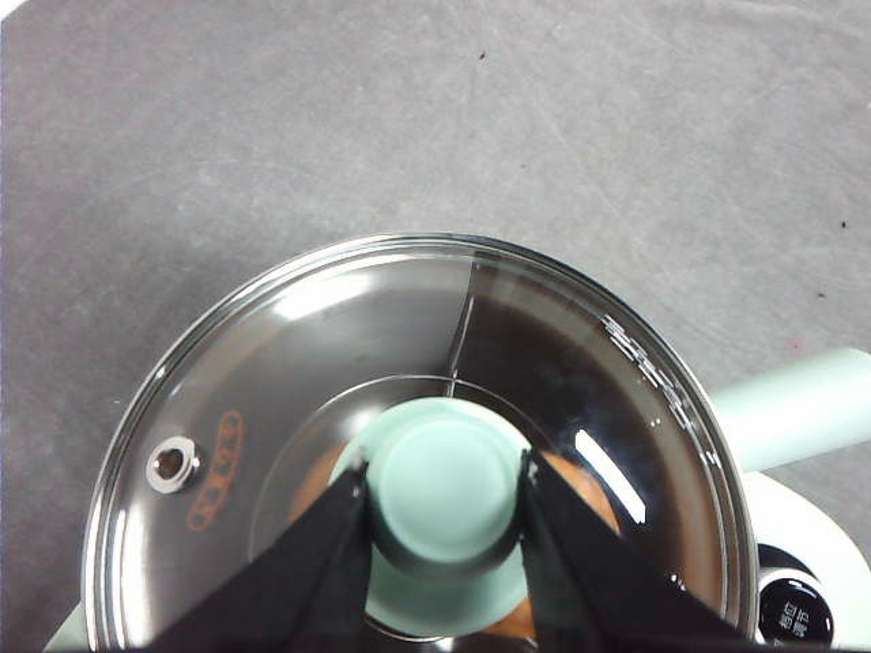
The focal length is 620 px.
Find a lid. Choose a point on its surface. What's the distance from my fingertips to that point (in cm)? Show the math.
Where the fingertips would meet: pixel (450, 475), depth ≈ 12.3 cm
Lid: pixel (237, 429), depth ≈ 17.0 cm
Ahead = object depth − fingertip depth = 17.0 − 12.3 = 4.7 cm
Right of the fingertips ≈ -5.8 cm
Down from the fingertips ≈ -0.2 cm
Distance = √(ahead² + right² + down²) = √(4.7² + (-5.8)² + (-0.2)²) = 7.5 cm
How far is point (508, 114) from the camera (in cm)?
38.8
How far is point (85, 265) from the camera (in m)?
0.338
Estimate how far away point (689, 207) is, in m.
0.365
